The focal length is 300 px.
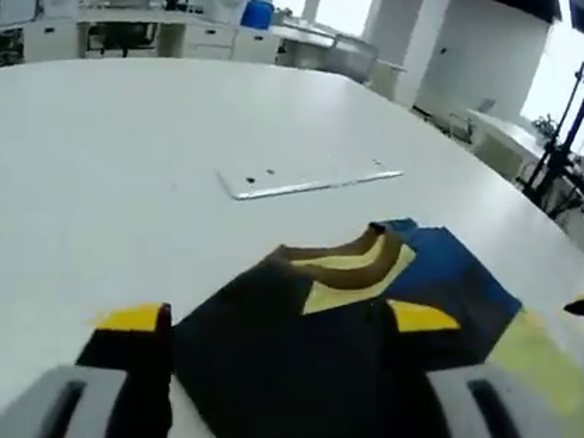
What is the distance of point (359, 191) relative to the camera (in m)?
0.381

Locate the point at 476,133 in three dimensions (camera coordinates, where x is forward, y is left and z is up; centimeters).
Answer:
(232.0, -177.2, 74.6)

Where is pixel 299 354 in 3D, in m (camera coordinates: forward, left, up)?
(0.182, -0.006, -0.091)

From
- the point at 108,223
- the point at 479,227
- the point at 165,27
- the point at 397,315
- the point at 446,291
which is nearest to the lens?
the point at 397,315

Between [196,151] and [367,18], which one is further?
[367,18]

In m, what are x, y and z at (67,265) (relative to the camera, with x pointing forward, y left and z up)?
(0.176, 0.169, -0.041)

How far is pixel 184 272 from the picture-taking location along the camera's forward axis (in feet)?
0.700

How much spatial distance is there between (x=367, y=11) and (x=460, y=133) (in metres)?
3.253

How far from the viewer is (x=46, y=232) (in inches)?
7.33

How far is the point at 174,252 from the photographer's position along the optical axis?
0.224 metres

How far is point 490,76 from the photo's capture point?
355.0cm

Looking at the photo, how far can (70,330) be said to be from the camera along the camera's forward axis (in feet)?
0.468

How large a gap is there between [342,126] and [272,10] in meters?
2.179

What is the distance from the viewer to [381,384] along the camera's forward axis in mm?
176

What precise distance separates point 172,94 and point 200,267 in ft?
1.287

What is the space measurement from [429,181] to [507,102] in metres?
4.685

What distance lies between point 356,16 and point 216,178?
5.706 meters

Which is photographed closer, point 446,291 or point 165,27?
point 446,291

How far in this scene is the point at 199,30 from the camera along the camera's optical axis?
1722 mm

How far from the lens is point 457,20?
3.614 m

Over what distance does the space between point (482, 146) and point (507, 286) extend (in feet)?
7.491

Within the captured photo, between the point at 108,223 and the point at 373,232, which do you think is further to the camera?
the point at 373,232

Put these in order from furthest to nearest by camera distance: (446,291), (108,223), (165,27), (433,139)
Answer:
(165,27), (433,139), (446,291), (108,223)
